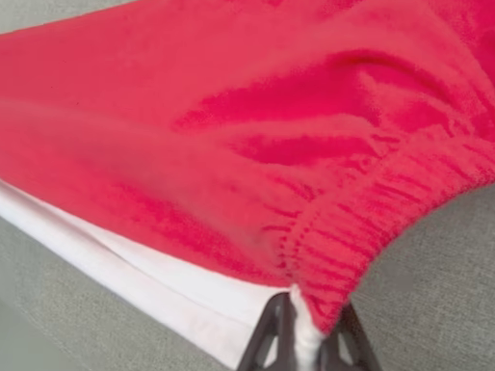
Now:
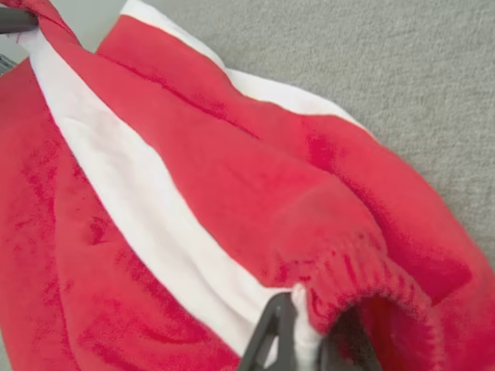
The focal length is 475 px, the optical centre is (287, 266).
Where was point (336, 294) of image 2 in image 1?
moved
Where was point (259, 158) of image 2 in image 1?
out of view
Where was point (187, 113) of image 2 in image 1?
out of view
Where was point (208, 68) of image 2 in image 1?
out of view
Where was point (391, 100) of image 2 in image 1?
out of view
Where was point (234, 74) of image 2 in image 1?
out of view
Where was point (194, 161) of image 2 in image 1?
out of view
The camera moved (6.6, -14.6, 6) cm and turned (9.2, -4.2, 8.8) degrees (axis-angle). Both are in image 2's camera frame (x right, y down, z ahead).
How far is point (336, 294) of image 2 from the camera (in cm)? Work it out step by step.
Same point in image 1: it moved, so can't triangulate
Depth by eye ≈ 8.9 cm
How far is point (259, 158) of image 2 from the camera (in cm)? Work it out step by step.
Same point in image 1: out of view, so can't triangulate
Depth by eye ≈ 15.6 cm
